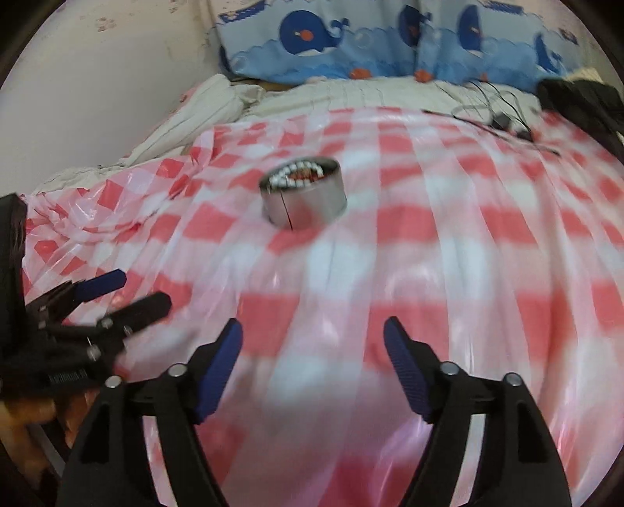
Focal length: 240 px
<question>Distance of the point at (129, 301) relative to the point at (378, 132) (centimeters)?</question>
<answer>47.7</answer>
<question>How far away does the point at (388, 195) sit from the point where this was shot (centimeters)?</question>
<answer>24.4</answer>
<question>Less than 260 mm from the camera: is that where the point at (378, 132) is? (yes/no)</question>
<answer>no</answer>
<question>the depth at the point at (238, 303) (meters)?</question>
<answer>0.195</answer>
